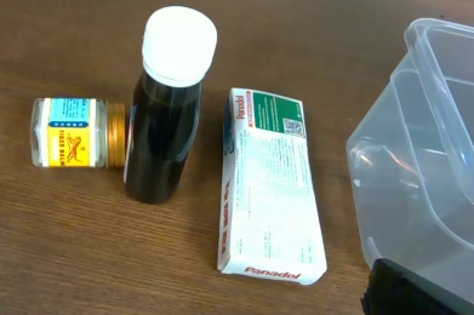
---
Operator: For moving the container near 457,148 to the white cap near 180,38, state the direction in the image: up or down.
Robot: up
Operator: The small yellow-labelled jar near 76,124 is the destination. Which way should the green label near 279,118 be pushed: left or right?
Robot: left
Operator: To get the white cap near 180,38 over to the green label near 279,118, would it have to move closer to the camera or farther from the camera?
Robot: farther
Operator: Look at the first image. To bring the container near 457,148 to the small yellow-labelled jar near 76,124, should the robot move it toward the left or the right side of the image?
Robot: left
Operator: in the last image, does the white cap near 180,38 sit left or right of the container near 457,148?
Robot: left
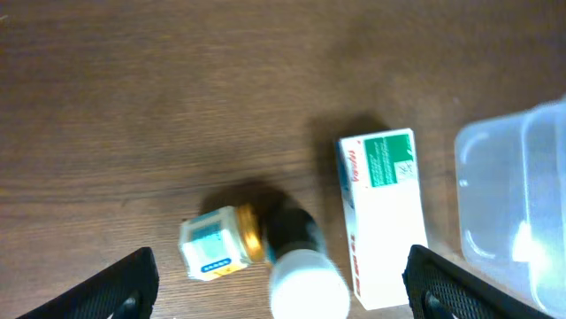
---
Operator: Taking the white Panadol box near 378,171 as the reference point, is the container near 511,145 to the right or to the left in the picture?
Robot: right
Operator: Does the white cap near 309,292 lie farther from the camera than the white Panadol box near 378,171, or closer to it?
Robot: closer
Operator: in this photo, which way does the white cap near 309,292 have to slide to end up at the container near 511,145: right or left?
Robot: right
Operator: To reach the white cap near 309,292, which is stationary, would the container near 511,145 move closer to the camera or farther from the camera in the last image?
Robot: closer
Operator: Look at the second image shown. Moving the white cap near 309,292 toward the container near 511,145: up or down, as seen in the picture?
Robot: up
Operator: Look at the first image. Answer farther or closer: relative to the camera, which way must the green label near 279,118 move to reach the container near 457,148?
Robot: closer
